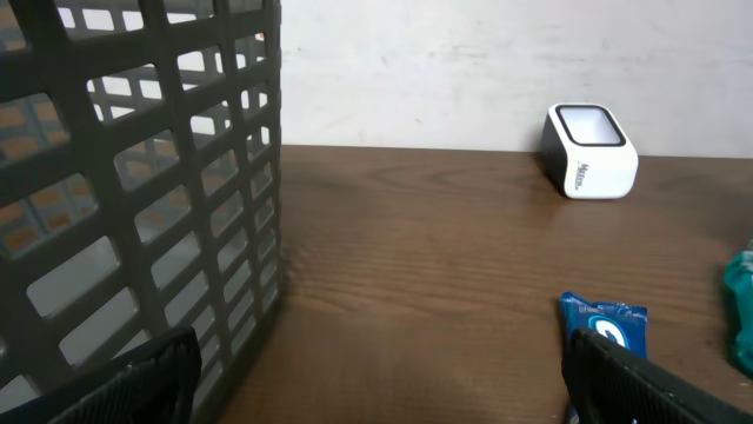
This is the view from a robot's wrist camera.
from the fingertips, is the blue Oreo pack under 60 cm away
Reply YES or NO.
YES
